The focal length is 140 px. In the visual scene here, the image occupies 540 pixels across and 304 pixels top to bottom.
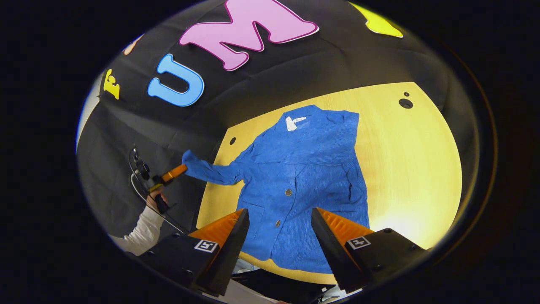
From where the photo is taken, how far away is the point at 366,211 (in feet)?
0.709

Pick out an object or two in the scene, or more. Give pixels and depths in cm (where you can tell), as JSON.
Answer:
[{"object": "blue ribbed button-front jacket", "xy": [303, 185], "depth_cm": 36.3}, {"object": "pale yellow wooden worktop", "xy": [413, 169]}, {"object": "black cloth wall", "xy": [139, 139]}]

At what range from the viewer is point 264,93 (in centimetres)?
54.1

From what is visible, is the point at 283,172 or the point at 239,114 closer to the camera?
the point at 283,172

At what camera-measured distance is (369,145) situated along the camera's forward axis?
29.6cm

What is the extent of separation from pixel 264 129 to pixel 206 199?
0.534 meters

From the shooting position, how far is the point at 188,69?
14.01 inches

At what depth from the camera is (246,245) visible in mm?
351

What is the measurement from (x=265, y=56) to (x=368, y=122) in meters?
0.404

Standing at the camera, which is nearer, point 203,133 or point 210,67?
point 210,67

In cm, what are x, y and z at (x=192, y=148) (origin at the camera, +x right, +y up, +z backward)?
(-60.0, 5.6, -90.8)

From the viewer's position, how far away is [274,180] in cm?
43.6

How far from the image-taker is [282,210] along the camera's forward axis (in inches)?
13.98

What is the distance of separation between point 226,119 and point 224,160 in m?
0.284

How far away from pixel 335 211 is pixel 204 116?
32.47 inches

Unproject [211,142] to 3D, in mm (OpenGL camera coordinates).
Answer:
(-480, 122, -1019)

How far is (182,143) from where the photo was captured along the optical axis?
2.782 ft

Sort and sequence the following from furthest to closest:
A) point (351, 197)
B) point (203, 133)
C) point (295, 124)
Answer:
1. point (203, 133)
2. point (295, 124)
3. point (351, 197)
